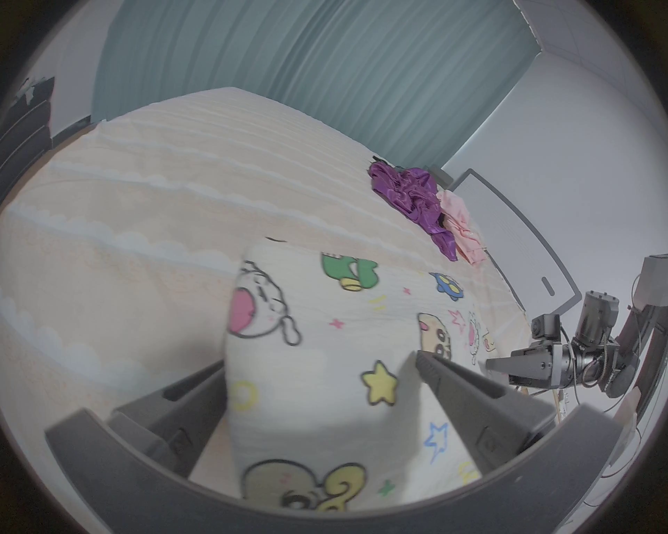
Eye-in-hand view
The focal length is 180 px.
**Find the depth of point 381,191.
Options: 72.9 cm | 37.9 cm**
37.9 cm

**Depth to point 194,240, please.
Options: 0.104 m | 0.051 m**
0.104 m

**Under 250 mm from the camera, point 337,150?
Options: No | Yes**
No

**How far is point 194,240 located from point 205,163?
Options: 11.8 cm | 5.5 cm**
11.8 cm

